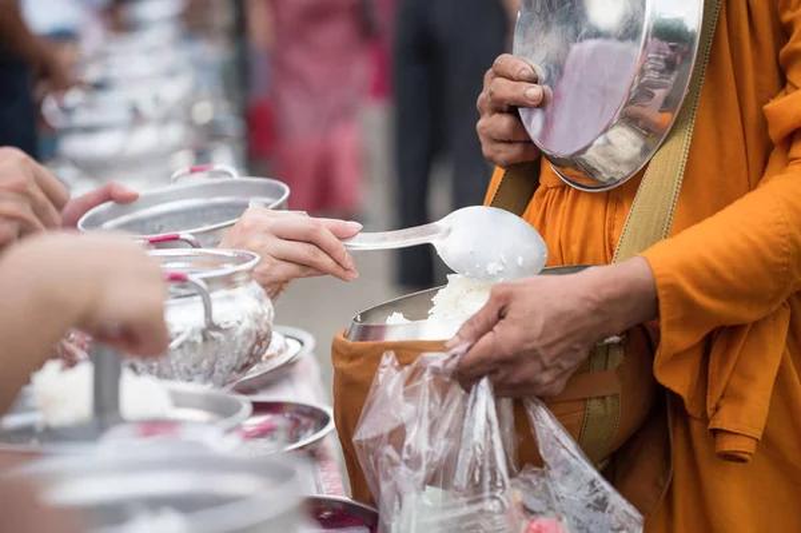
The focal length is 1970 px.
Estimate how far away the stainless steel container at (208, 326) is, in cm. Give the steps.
Edges: (126, 359), (261, 359)
True span: about 9.8 cm
Span in the image = 261 - 126 = 135 px
Depth = focal length * true span / span in the image = 1970 * 9.8 / 135 = 143.0 cm
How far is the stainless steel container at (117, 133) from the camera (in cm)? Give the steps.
Edges: (41, 113), (189, 94)
True span: about 29.0 cm
Span in the image = sqrt((189 - 41)^2 + (113 - 94)^2) = 149 px
Depth = focal length * true span / span in the image = 1970 * 29.0 / 149 = 383.4 cm
